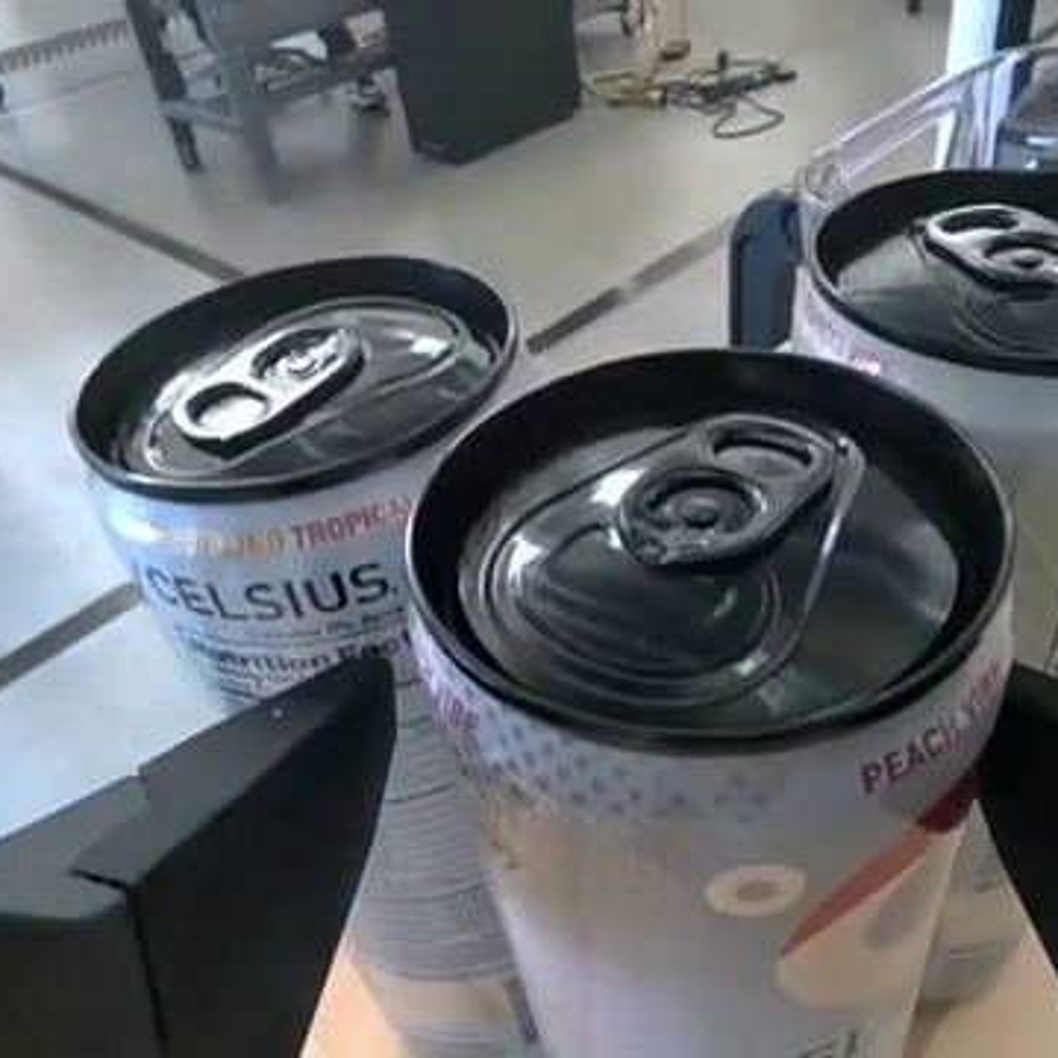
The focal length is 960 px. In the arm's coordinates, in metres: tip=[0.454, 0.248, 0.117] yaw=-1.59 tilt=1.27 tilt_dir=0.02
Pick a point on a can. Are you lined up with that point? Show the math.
Can: pixel (709, 533)
Spot straight below the gripper: (690, 702)
Gap right in the image ≈ 0.004 m
Gap up in the image ≈ -0.006 m, after correcting for the viewing angle (in raw pixels, the point is above the landing spot)
Image right, in the arm's axes = (cos(yaw), sin(yaw)) = (cos(-1.59), sin(-1.59)) = (-0.019, -1.000)
Image up, in the arm's axes = (-sin(yaw), cos(yaw)) = (1.000, -0.019)
Move = gap right · image right + gap up · image up = 0.004 · (-0.019, -1.000) + (-0.006) · (1.000, -0.019) = (-0.006, -0.004) m
Goal = tip + move = (0.454, 0.248) + (-0.006, -0.004) = (0.448, 0.244) m
Distance to move = √((-0.006)² + (-0.004)²) = 0.007 m
Lined up (within 0.02 m)? 0.007 < 0.02, so yes
